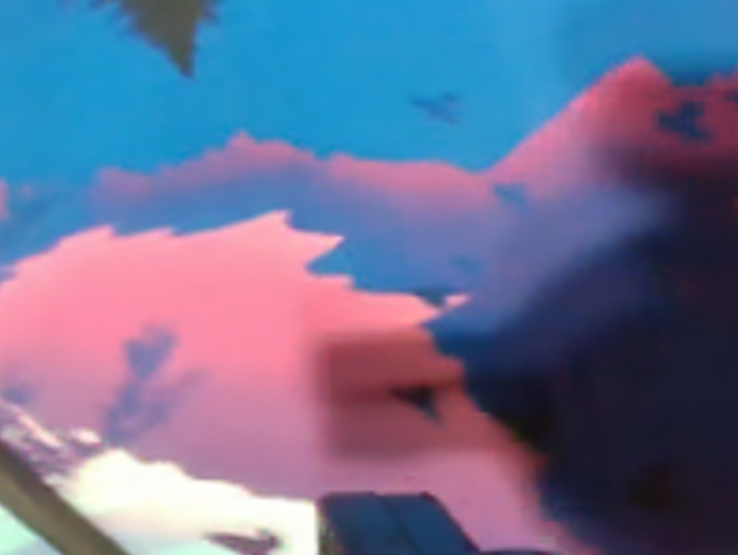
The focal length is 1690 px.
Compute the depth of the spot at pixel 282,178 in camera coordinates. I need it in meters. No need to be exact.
Around 0.43m.
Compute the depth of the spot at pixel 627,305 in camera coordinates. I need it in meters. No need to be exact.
Around 0.43m.
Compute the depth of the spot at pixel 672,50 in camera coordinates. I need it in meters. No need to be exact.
Around 0.42m.
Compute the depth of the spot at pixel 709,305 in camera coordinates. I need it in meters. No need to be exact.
Around 0.43m.
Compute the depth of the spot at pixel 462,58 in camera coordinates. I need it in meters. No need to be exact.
Around 0.42m.
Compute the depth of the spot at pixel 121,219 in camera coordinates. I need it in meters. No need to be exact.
Around 0.43m.
